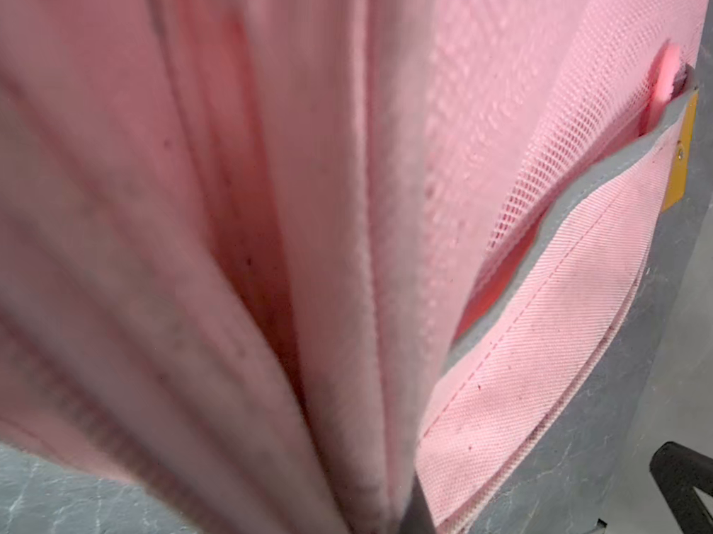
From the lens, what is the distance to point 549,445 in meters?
0.487

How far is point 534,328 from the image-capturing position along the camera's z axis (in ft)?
0.574

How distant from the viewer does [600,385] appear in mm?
555

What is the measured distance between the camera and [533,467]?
18.53 inches

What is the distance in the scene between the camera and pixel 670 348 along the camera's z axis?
75.0 cm

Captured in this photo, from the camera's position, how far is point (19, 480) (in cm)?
15.3

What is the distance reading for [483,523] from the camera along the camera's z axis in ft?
1.382

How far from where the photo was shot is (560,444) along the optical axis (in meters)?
0.507

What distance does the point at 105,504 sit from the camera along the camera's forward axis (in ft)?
0.577
